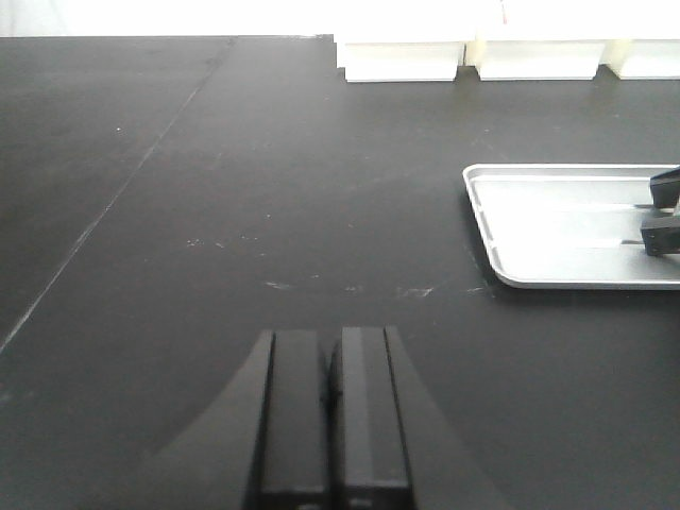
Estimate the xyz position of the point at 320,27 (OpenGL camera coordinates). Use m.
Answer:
(-0.013, 0.307, -0.783)

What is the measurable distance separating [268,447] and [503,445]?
7.75 inches

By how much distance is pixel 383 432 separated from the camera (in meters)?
0.08

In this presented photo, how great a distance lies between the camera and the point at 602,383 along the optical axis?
269 mm

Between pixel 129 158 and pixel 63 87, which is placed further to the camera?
pixel 63 87

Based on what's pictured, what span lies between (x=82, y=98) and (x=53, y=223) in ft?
0.88

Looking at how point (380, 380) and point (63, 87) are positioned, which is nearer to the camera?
point (380, 380)

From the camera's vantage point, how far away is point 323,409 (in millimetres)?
88

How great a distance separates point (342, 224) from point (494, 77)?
334mm

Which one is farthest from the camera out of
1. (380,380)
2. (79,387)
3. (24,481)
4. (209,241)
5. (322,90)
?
(322,90)

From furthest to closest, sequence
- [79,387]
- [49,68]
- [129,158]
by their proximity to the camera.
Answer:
[49,68]
[129,158]
[79,387]

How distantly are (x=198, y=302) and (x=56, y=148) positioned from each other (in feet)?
0.93

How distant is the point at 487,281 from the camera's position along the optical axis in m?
0.33

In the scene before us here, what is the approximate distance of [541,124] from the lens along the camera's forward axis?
51.3cm

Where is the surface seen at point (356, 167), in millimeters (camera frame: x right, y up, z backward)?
(24, 58, -458)

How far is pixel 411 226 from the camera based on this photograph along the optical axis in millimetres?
383

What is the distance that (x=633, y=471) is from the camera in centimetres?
23.1

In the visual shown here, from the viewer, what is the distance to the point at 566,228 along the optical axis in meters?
0.37

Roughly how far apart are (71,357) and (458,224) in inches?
10.40

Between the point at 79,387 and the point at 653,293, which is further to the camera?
the point at 653,293

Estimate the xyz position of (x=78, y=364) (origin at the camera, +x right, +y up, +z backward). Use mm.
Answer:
(-137, -72, -288)

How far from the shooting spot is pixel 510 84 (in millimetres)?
603

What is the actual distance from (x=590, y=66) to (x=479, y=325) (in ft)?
1.41
